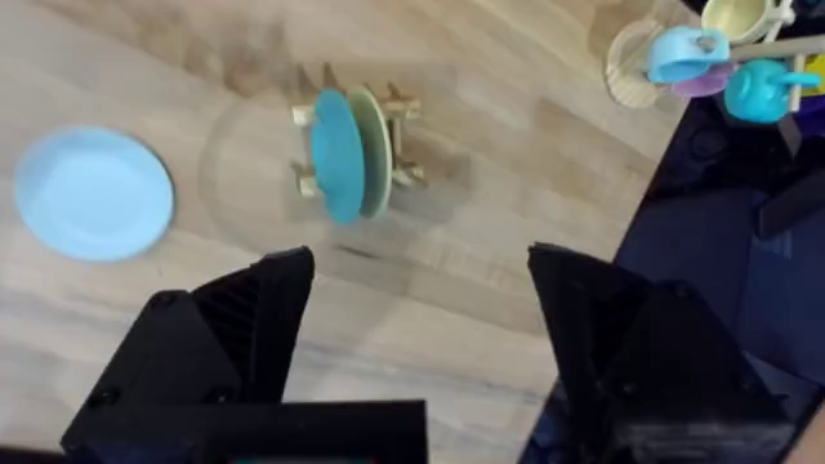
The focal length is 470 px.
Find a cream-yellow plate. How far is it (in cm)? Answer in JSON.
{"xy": [377, 150], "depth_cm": 37.5}
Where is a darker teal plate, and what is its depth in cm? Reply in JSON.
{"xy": [337, 155], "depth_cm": 40.7}
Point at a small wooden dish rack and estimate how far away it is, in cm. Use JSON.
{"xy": [406, 106], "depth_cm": 46.7}
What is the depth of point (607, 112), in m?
0.570
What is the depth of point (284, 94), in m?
0.440
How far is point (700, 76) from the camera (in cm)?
52.0
